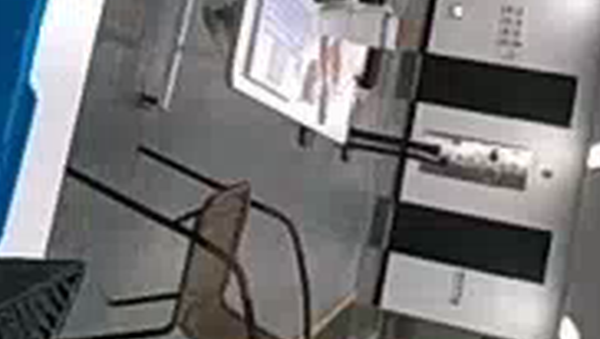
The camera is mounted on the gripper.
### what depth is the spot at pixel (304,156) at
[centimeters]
510.0

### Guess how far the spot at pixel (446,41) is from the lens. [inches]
343.4

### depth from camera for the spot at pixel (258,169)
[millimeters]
4020

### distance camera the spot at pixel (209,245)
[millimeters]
1938

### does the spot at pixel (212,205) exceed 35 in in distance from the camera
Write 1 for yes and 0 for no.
1

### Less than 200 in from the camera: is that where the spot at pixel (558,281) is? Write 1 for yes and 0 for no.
0

